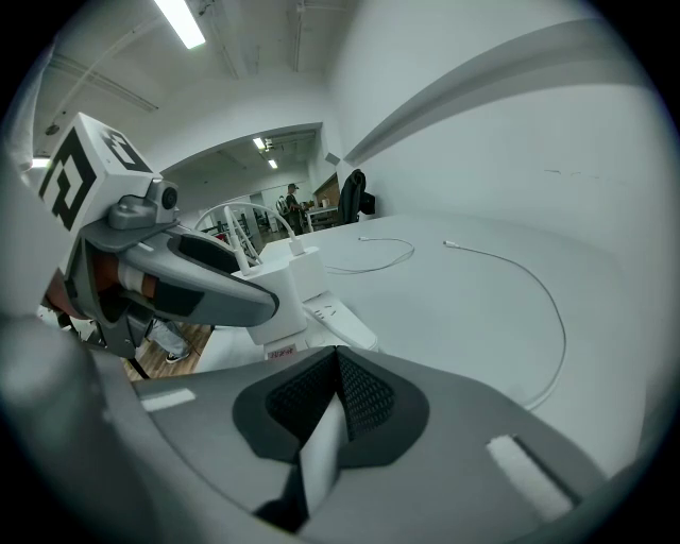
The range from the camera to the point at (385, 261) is 0.326 m.
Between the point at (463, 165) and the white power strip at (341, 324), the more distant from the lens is the point at (463, 165).
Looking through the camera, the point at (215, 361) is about 0.139 m away.
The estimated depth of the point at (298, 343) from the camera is 0.130 m.
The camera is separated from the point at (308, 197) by 5.105 m.
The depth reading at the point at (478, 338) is 0.121 m.
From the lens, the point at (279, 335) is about 0.133 m away.
